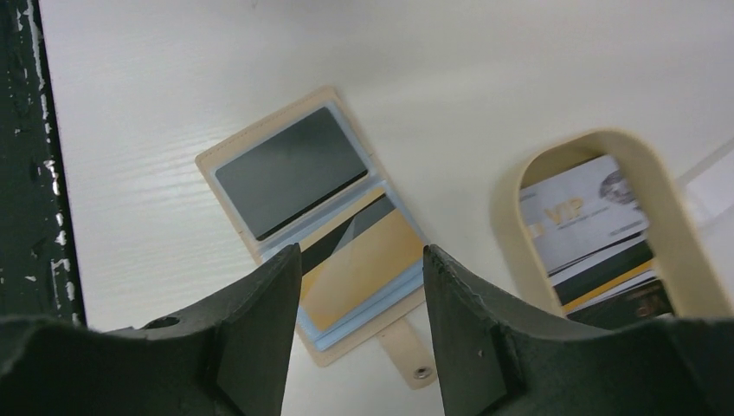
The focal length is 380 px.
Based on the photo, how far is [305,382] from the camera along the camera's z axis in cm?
23.4

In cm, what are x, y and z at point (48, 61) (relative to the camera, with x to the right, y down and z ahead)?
(-21.3, -9.9, 25.1)

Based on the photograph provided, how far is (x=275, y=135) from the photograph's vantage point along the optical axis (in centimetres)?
24.7

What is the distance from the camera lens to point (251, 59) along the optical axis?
261 millimetres

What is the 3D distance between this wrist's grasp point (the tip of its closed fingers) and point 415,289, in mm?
105

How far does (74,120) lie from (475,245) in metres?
0.28

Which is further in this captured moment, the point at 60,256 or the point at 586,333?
the point at 60,256

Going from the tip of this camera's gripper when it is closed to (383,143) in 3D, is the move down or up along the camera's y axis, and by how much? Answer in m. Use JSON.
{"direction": "up", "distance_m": 0.062}

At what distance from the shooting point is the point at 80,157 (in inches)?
9.57

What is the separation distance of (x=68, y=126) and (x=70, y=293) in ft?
0.36

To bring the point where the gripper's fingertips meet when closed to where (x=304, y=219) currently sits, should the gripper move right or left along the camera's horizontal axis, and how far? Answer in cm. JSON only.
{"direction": "left", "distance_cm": 3.8}

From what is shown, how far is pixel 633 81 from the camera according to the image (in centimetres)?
28.1

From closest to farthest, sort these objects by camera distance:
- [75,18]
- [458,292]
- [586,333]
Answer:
1. [586,333]
2. [458,292]
3. [75,18]

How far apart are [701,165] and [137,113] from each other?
15.65 inches

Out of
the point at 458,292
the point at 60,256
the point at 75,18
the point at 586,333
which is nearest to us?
the point at 586,333

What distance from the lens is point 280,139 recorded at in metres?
0.25

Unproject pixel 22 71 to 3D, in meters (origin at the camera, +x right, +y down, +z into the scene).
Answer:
(-0.229, -0.092, 0.248)

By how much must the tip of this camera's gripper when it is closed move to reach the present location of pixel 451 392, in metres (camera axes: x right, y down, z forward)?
(0.025, 0.034, -0.047)

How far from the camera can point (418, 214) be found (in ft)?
0.84

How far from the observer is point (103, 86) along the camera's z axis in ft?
0.82

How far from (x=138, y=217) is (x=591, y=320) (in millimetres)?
300

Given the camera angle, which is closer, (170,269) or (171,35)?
(170,269)

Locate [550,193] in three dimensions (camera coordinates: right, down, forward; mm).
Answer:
(121, -10, 243)

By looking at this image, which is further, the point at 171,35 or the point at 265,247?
the point at 171,35

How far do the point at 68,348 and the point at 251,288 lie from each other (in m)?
0.06

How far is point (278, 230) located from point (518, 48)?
0.22 m

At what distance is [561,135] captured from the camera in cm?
27.0
